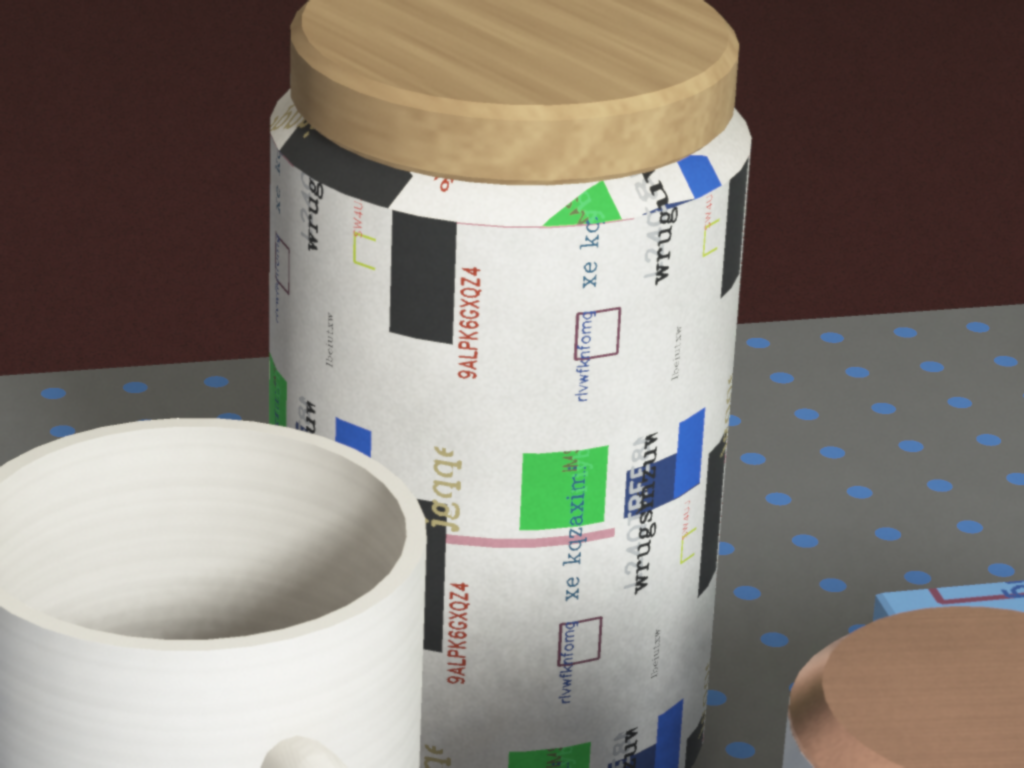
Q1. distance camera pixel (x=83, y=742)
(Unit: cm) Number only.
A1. 46.7

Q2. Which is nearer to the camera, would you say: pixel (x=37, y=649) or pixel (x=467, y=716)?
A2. pixel (x=37, y=649)

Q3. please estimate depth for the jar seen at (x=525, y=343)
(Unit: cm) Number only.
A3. 55.8

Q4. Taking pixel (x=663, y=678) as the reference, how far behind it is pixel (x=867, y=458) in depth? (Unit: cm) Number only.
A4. 15.4

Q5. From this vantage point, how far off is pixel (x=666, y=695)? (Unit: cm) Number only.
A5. 60.9

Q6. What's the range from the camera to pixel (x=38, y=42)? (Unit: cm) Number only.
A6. 285.3

